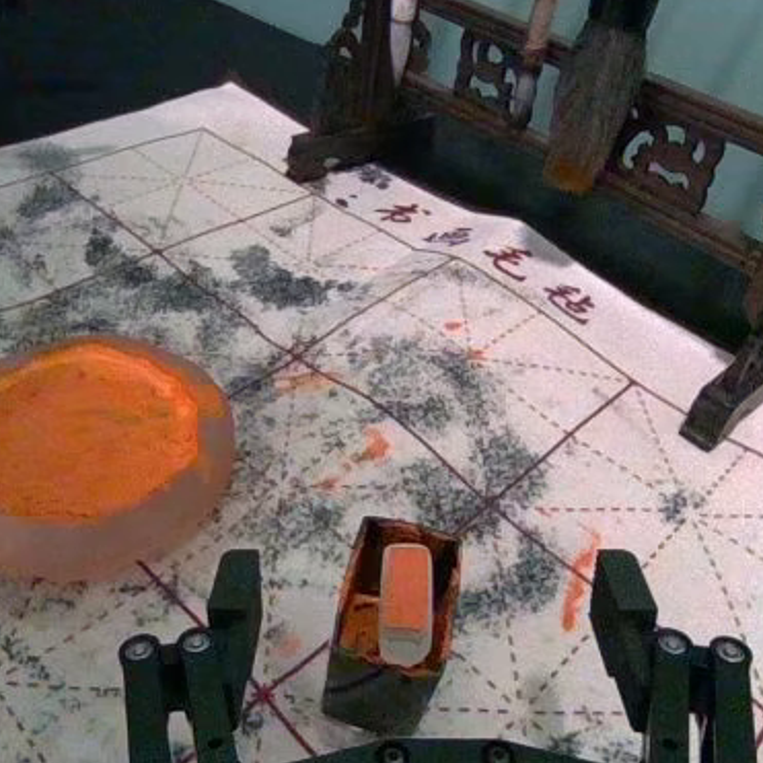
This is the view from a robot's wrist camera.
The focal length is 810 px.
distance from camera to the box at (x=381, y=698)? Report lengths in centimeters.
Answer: 19.3
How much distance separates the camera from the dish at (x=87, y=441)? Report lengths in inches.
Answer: 10.3
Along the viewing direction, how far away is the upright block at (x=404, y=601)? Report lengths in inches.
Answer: 6.8
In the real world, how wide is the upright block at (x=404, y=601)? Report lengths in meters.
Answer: 0.011
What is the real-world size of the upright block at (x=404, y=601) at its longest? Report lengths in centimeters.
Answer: 2.6
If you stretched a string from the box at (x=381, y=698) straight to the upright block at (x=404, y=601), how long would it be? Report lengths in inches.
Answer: 1.4
